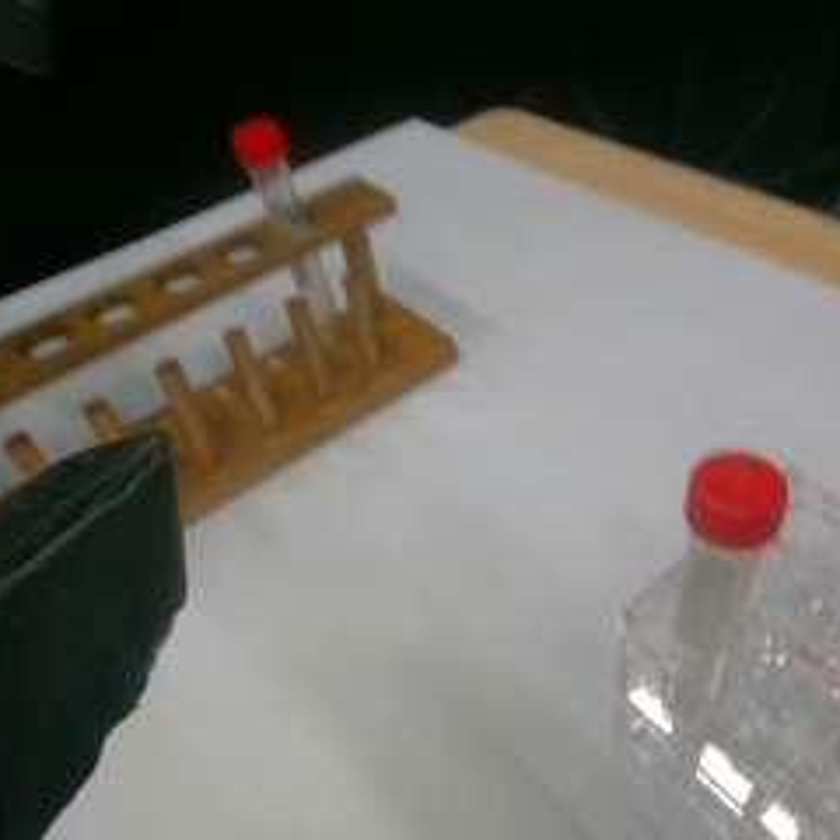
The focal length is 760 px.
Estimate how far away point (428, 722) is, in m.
0.26
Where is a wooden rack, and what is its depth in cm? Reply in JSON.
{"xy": [243, 421], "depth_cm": 36.1}
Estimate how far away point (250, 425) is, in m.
0.36
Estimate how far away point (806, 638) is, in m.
0.20
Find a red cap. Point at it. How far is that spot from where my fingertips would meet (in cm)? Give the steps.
Where the fingertips would meet: pixel (531, 463), depth ≈ 11.2 cm
Red cap: pixel (736, 484), depth ≈ 16.3 cm
Forward = object depth - fingertip depth = 16.3 - 11.2 = 5.1 cm
Right of the fingertips ≈ 4.8 cm
Down from the fingertips ≈ 0.8 cm
Distance = √(forward² + right² + down²) = √(5.1² + 4.8² + 0.8²) = 7.0 cm
